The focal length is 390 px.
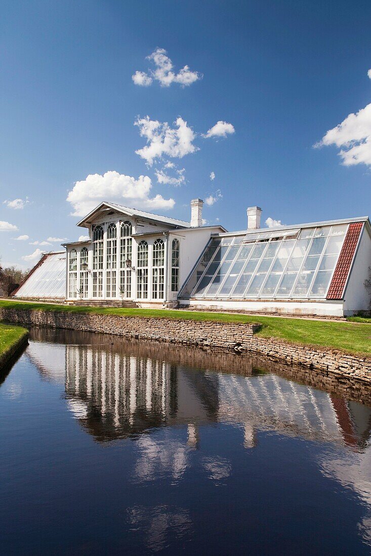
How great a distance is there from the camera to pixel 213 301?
29.5 meters

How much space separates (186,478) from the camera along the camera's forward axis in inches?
276

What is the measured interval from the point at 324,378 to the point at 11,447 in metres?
11.2

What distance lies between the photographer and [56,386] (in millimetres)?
13297

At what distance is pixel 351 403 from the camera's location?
456 inches

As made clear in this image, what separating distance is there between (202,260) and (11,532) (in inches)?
1157

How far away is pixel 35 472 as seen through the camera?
23.4 feet

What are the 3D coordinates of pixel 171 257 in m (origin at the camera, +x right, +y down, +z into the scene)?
(-1.19, -1.72, 32.34)

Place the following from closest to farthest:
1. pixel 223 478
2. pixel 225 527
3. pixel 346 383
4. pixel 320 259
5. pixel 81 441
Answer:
1. pixel 225 527
2. pixel 223 478
3. pixel 81 441
4. pixel 346 383
5. pixel 320 259

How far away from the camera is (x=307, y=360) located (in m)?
16.9

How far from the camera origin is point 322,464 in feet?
25.0

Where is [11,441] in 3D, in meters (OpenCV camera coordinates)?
(-3.82, 3.61, 8.49)

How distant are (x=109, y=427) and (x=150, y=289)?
2462cm

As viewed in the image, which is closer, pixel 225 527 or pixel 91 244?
pixel 225 527

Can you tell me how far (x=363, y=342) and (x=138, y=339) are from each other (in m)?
14.6

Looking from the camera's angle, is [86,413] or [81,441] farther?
[86,413]

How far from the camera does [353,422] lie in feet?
32.8

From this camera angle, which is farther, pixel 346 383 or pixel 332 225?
pixel 332 225

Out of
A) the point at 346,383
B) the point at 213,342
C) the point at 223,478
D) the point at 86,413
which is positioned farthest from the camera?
the point at 213,342

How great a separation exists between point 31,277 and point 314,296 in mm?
42719

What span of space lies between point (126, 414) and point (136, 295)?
2488 cm

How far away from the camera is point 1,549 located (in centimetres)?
516

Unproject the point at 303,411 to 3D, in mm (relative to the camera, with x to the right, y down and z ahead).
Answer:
(3338, 3759, 10867)
